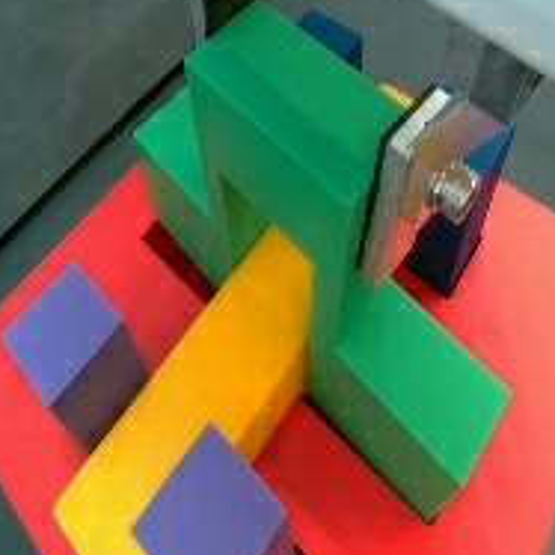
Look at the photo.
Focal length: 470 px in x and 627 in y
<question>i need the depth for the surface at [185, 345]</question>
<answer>17.6 cm</answer>
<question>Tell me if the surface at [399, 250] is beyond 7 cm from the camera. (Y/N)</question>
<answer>Y</answer>
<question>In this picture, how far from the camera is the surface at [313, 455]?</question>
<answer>18.3 cm</answer>
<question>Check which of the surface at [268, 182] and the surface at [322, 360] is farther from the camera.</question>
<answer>the surface at [322, 360]</answer>
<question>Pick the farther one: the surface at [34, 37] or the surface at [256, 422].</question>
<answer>the surface at [34, 37]</answer>
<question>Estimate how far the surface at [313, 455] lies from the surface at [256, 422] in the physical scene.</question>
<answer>2.9 cm</answer>
